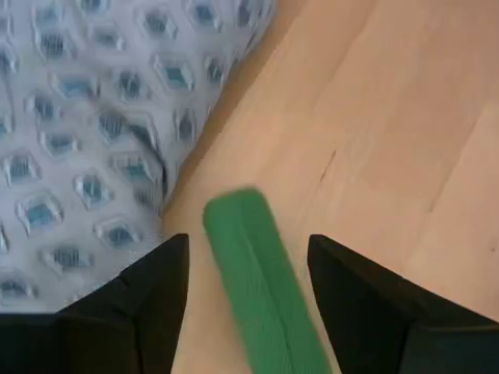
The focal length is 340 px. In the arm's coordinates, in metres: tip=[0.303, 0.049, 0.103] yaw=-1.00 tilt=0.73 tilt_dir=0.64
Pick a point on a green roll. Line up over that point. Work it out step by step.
Green roll: at (255, 275)
Where the gripper would land: (244, 274)
Error right in the picture ≈ 0.005 m
Error up in the picture ≈ -0.001 m
Picture right, in the arm's axes = (cos(yaw), sin(yaw)) = (cos(-1.00), sin(-1.00)) = (0.540, -0.841)
Picture up, in the arm's axes = (-sin(yaw), cos(yaw)) = (0.841, 0.540)
Move = error right × picture right + error up × picture up = 0.005 × (0.540, -0.841) + (-0.001) × (0.841, 0.540) = (0.002, -0.005) m
Target = tip + move = (0.303, 0.049) + (0.002, -0.005) = (0.305, 0.044) m
Length of the move = √(0.002² + (-0.005)²) = 0.005 m
Already lined up (within 0.02 m)? 0.005 < 0.02, so yes
